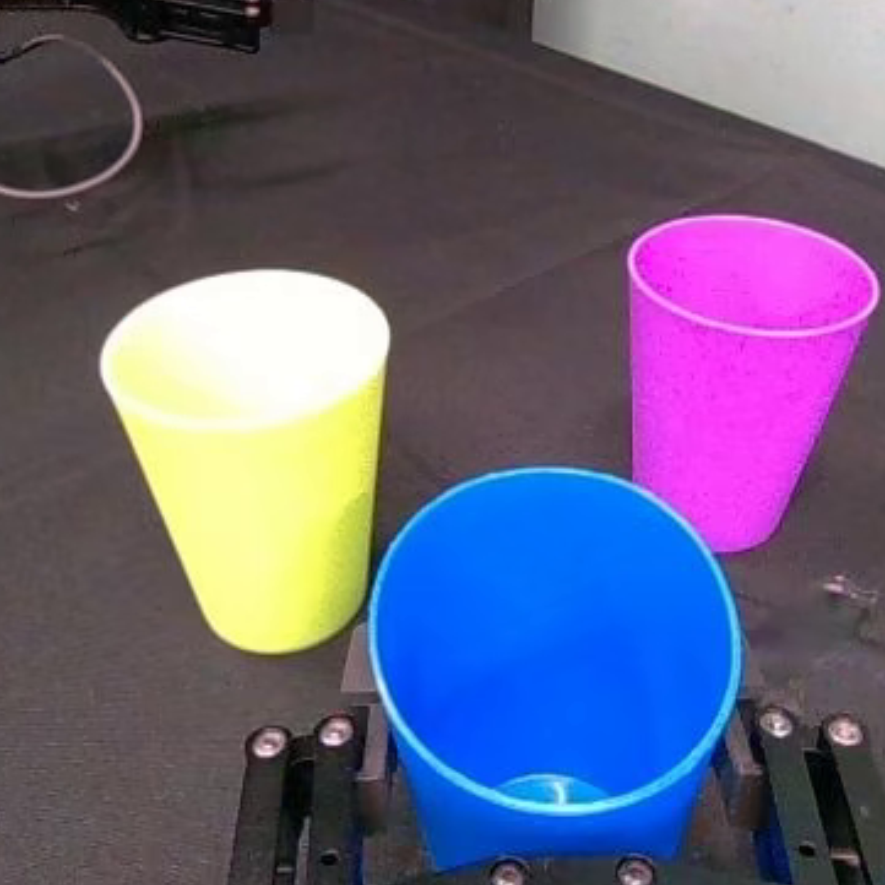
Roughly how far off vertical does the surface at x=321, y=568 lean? 9°.
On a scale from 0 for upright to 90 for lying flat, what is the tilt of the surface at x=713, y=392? 8°.
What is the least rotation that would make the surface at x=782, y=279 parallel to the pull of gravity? 8°.
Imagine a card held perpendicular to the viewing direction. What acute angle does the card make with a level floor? 50°.
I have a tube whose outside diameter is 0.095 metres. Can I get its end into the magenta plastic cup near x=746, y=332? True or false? False.
